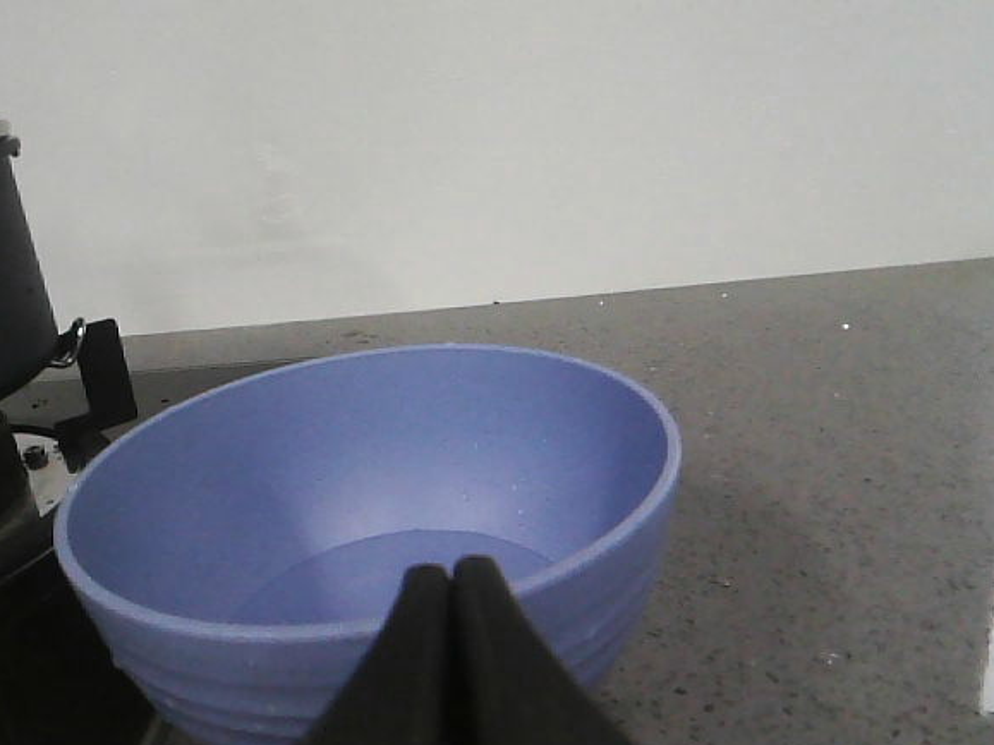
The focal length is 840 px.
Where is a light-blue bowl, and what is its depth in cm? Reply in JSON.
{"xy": [373, 534], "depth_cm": 28.1}
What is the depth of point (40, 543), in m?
0.310
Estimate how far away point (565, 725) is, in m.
0.074
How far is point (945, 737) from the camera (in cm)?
20.3
